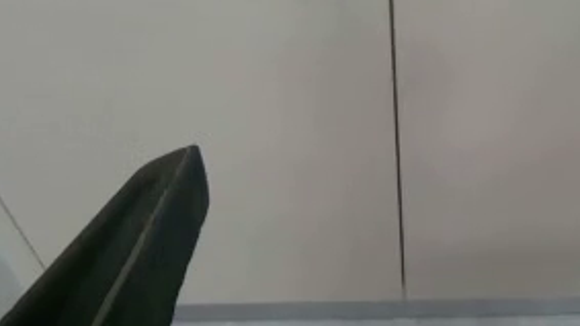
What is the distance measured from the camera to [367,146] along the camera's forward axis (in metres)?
0.613

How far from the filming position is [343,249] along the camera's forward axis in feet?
2.349

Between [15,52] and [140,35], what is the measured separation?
109mm

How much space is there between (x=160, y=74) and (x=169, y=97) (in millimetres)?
23

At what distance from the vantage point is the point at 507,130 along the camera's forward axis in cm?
58.0

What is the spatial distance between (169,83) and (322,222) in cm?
20.8

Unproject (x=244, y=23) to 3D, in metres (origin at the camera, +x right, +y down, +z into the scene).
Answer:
(-0.034, -0.109, 0.545)

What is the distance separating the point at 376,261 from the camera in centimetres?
72.4

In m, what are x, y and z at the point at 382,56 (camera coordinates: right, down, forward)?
(0.076, -0.087, 0.547)

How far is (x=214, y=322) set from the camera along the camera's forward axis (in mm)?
900

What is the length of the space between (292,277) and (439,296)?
17.0 centimetres

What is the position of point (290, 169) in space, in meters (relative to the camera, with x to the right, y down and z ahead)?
(0.001, 0.006, 0.645)

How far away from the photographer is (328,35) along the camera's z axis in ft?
1.774

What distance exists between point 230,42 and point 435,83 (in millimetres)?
171

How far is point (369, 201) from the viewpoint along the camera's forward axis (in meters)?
0.663

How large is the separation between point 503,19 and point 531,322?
47.3cm

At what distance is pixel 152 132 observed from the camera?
0.634 meters

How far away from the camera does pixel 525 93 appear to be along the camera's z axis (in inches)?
21.74
